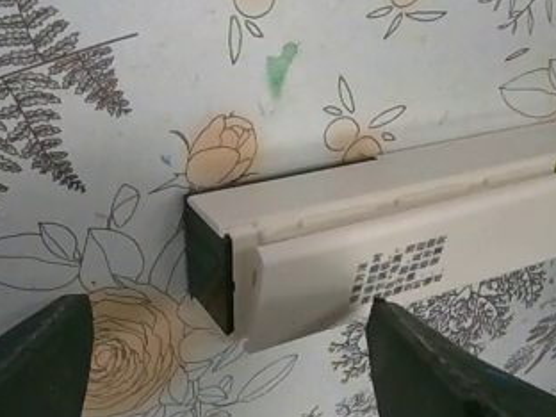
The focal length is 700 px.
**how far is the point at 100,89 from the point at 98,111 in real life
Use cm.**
0.4

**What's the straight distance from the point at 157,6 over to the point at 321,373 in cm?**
11.5

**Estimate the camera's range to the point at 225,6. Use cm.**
14.7

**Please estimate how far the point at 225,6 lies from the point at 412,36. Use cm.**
5.0

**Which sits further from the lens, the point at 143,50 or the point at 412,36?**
point at 412,36

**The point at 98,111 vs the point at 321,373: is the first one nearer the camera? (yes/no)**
Yes

